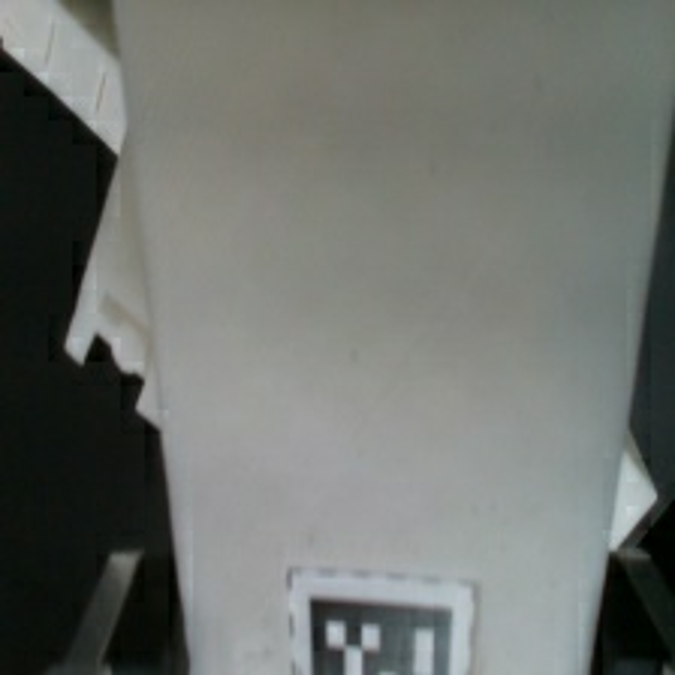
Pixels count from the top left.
Along the camera's viewing axis, the spot at pixel (58, 495) is 0.29 meters out.
The spot at pixel (31, 326) is at a depth of 0.25 meters.
Seen from the camera, the spot at pixel (73, 281) lies at a depth of 0.25 meters.
The spot at pixel (49, 194) lies at a distance from the spot at pixel (61, 140) of about 0.02 meters.
Measured in 3D, the distance from the spot at pixel (7, 390) to the spot at pixel (58, 495) is 0.05 meters.
The depth of the spot at pixel (61, 140) is 0.22 meters.
